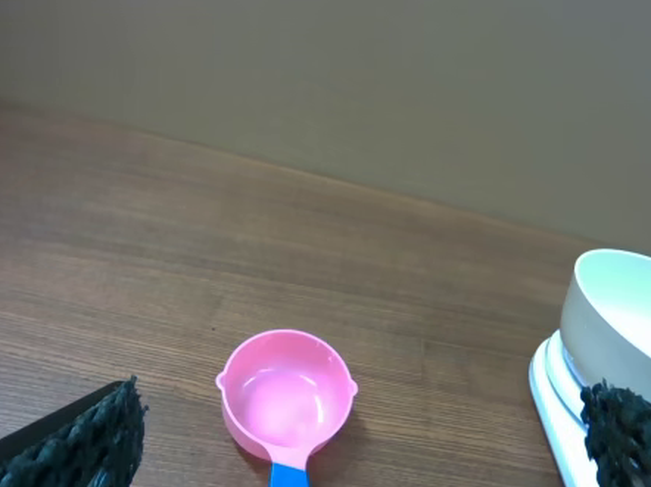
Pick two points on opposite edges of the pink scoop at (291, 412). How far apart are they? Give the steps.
Actual span ≈ 7.2 cm
Endpoints: (238, 442), (352, 379)
Apparent span = √((352 - 238)² + (442 - 379)²) = 130 px
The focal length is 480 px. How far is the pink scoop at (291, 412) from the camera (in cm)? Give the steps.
Distance = focal length · actual span / apparent span = 480 · 7.2 / 130 = 26.6 cm
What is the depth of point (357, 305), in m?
0.407
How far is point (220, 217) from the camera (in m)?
0.472
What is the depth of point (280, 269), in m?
0.423
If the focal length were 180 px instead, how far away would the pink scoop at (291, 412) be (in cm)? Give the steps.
Distance = focal length · actual span / apparent span = 180 · 7.2 / 130 = 10.0 cm
